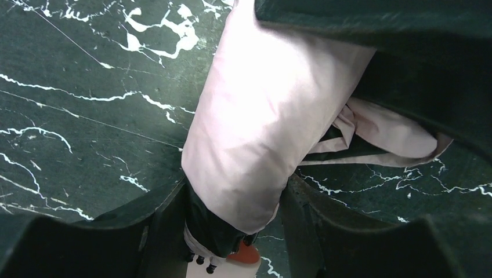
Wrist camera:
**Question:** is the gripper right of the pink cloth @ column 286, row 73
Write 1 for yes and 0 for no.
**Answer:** 0

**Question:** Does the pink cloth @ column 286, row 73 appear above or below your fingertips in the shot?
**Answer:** above

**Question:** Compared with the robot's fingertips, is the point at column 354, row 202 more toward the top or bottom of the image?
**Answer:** bottom

